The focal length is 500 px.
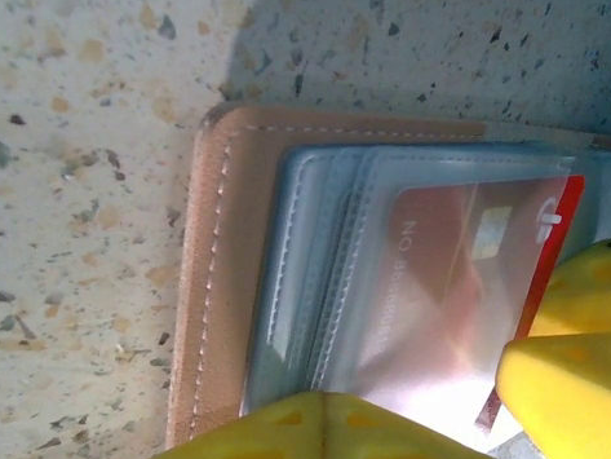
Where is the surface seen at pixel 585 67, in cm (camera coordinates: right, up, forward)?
(6.5, 3.8, 11.5)

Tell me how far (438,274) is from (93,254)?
6.2 cm

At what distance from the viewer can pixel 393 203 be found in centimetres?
8.5

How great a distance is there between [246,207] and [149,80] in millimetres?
22

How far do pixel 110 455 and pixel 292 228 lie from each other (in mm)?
49

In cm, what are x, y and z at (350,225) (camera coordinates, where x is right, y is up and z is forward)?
(0.7, 0.1, 8.2)

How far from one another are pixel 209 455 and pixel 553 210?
0.085 meters

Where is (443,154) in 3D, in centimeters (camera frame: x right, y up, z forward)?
(2.4, 1.3, 8.7)

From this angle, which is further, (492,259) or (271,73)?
(492,259)

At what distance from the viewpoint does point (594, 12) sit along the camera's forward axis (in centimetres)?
10.8

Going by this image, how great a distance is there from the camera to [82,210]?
6.5 centimetres

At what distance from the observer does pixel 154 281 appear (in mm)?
75

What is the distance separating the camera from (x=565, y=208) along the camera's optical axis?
4.27 inches

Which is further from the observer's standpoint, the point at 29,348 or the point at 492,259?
the point at 492,259

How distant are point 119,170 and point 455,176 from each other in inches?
2.23

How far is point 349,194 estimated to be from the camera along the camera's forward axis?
8.0 centimetres

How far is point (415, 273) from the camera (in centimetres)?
9.4

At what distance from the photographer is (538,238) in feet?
0.356

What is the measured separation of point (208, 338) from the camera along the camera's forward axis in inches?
3.13

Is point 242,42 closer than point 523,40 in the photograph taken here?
Yes
